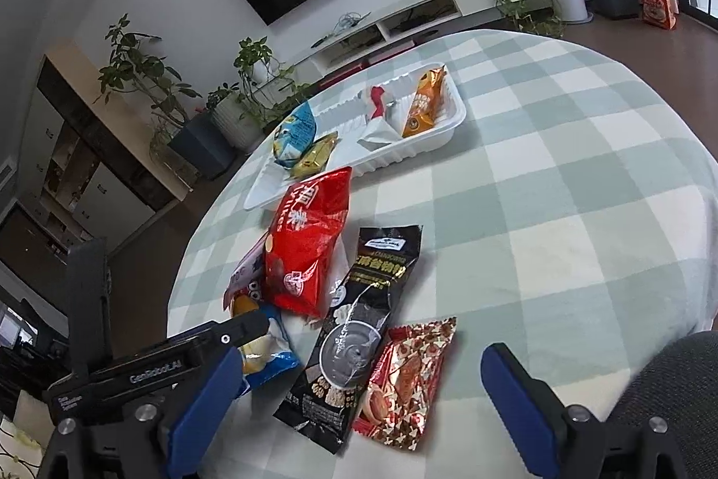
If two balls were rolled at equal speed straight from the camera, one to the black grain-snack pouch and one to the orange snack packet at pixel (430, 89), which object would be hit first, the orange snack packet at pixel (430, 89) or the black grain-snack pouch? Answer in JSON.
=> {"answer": "the black grain-snack pouch"}
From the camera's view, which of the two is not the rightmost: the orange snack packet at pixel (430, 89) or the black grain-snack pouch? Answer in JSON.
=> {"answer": "the black grain-snack pouch"}
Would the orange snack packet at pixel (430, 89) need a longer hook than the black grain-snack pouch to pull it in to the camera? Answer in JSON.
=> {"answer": "yes"}
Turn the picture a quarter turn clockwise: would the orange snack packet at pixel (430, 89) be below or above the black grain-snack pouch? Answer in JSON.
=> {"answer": "below"}
